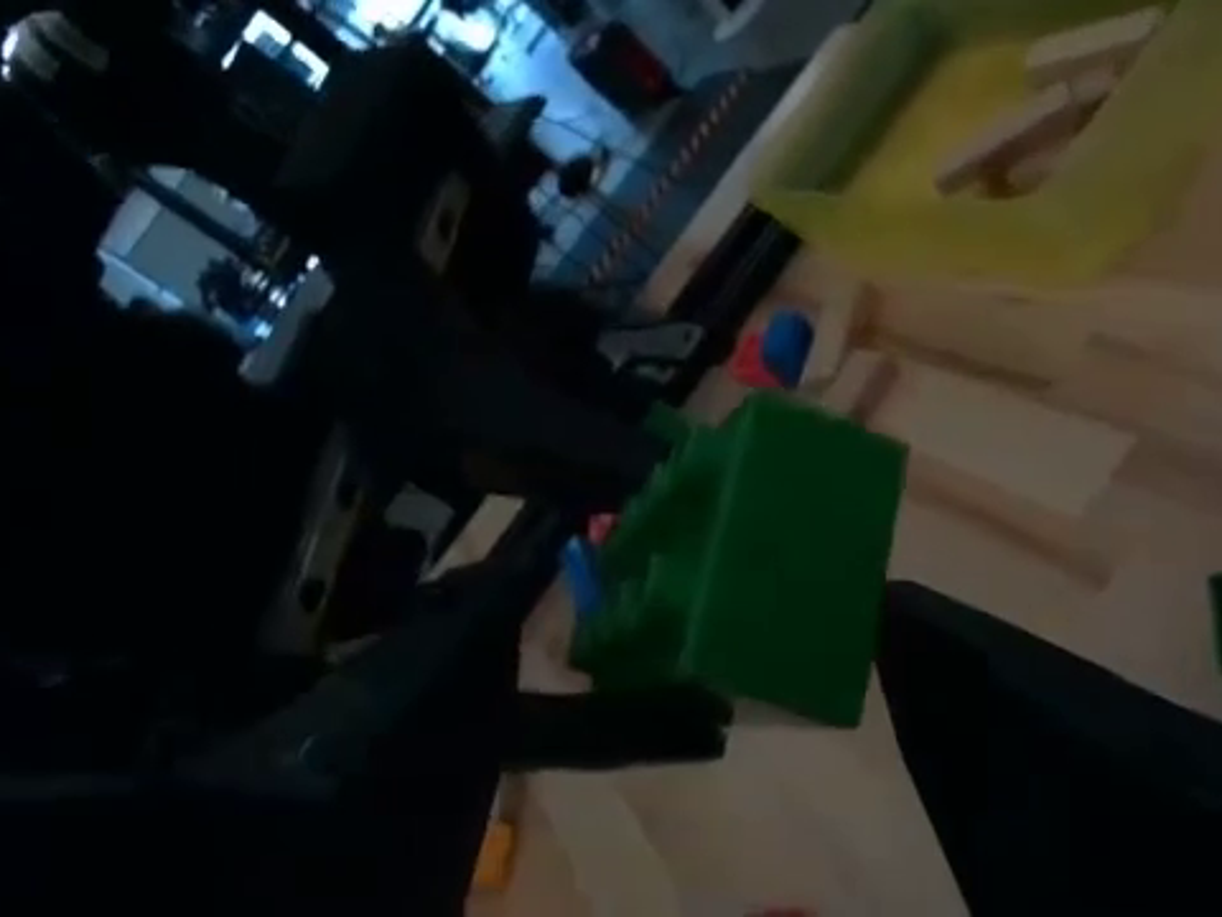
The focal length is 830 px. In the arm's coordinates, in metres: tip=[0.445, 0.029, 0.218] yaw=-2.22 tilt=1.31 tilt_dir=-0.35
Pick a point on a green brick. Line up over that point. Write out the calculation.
Green brick: pixel (742, 559)
Spot straight below the gripper: (708, 602)
Offset right in the image ≈ 0.017 m
Offset up in the image ≈ -0.012 m (measured parallel to the ground, though from here the point appears above the landing spot)
Image right, in the arm's axes = (cos(yaw), sin(yaw)) = (cos(-2.22), sin(-2.22)) = (-0.605, -0.797)
Image up, in the arm's axes = (-sin(yaw), cos(yaw)) = (0.797, -0.605)
Move = offset right × image right + offset up × image up = 0.017 × (-0.605, -0.797) + (-0.012) × (0.797, -0.605) = (-0.020, -0.006) m
Goal = tip + move = (0.445, 0.029) + (-0.020, -0.006) = (0.425, 0.023) m
Length of the move = √((-0.020)² + (-0.006)²) = 0.021 m
Lined up already (within 0.02 m)? 0.021 ≥ 0.02, so no
